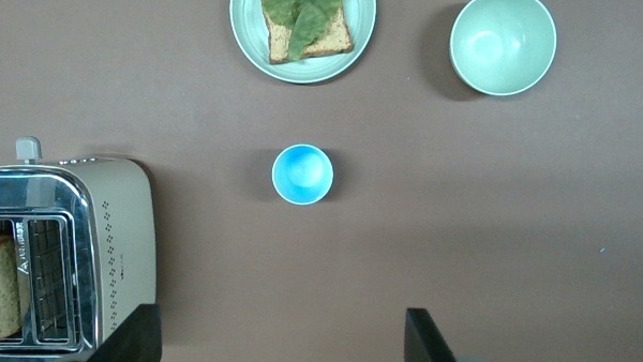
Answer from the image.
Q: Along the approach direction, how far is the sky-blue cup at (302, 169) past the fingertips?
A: 43.8 cm.
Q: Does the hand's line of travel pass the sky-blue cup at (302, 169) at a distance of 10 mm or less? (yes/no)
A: No.
